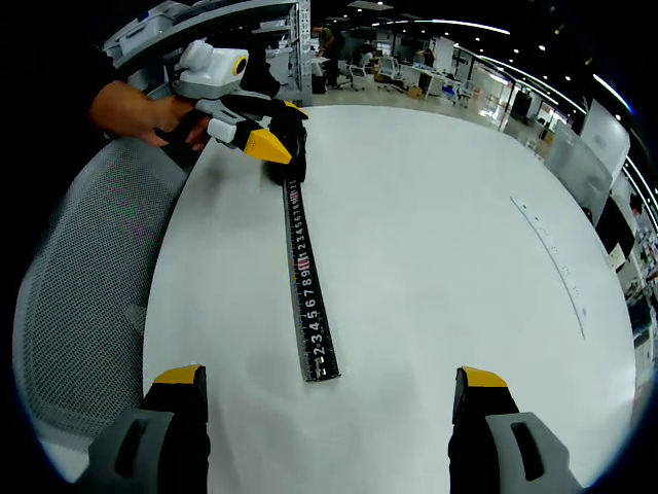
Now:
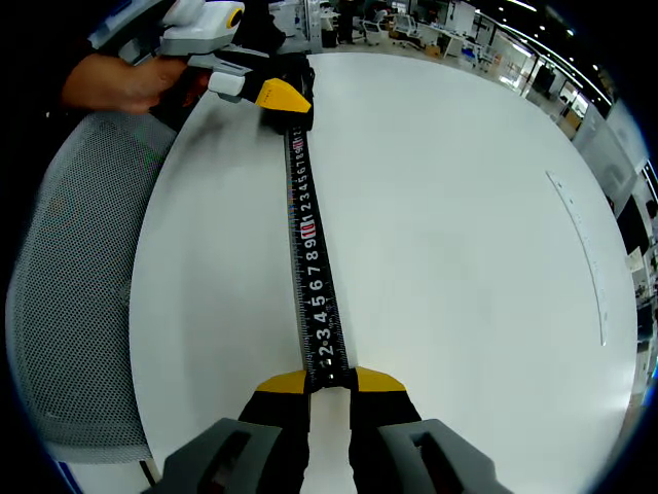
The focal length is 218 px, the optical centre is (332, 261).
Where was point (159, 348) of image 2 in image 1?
[169, 361]
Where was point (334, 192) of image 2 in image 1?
[324, 235]
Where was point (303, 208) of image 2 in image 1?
[300, 247]
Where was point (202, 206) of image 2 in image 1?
[212, 242]
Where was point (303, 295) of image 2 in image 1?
[301, 311]
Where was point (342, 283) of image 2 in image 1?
[333, 305]
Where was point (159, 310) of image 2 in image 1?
[171, 328]
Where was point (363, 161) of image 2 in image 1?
[348, 208]
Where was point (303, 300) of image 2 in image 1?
[301, 317]
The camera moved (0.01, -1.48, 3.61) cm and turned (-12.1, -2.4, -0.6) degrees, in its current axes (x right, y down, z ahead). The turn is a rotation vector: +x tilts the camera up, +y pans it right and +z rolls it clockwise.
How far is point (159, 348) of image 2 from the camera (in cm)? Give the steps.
In image 1: (169, 361)
Lens distortion: too large to triangulate
Estimated depth ≈ 13.0 cm
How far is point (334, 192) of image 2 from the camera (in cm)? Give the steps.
In image 1: (324, 235)
Lens distortion: small
Corrected for the turn = (324, 235) rotated by (12.1, 2.4, 0.6) degrees = (334, 186)
Parallax in y = 186 - 192 = -6 px, too small to triangulate
Estimated depth ≈ 16.9 cm
